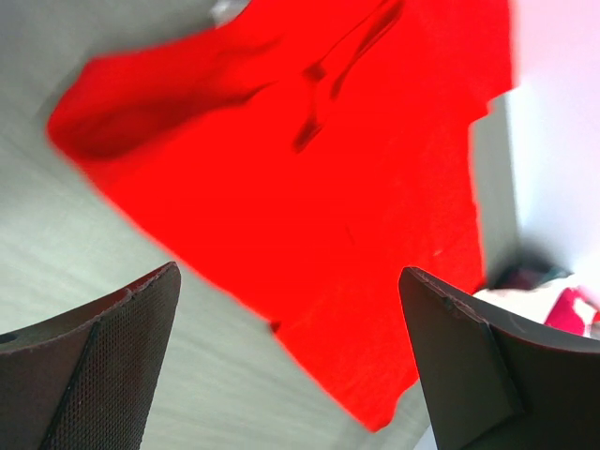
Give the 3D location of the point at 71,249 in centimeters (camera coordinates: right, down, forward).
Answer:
(-13.9, 1.4, 22.0)

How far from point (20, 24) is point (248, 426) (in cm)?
39.1

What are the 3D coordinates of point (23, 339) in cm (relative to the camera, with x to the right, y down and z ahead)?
(-5.7, 2.3, 7.4)

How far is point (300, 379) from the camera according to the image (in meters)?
0.426

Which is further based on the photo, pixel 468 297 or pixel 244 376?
pixel 244 376

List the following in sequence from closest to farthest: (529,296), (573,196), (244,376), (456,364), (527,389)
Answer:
(527,389) < (456,364) < (244,376) < (573,196) < (529,296)

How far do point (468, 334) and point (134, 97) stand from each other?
0.207m

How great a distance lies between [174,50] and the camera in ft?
0.696

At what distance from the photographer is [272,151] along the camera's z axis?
278mm

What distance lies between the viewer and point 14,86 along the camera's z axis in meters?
0.178

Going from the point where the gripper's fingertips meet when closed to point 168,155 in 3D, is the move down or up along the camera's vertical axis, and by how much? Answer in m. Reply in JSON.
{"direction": "up", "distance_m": 0.063}

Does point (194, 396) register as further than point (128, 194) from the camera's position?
Yes

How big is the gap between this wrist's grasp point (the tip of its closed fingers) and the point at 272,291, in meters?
0.191

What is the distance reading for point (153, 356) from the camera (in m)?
0.120

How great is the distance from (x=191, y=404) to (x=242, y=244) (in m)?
0.160

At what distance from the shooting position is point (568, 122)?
1.554 feet

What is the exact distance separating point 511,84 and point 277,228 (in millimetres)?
381

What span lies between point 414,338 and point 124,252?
7.62 inches

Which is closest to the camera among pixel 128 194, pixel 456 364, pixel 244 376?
pixel 456 364

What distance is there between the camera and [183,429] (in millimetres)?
335

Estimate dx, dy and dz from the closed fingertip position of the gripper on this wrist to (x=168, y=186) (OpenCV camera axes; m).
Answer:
(-0.082, -0.045, 0.087)

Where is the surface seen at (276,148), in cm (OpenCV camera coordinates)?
(-1.9, -5.9, 27.9)

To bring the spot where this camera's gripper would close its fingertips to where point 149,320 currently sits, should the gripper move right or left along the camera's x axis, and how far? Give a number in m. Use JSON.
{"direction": "left", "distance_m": 0.045}

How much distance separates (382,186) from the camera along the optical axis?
15.06 inches

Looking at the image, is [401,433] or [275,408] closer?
[275,408]

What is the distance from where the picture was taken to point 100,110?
0.201 m

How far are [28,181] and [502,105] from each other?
0.532 metres
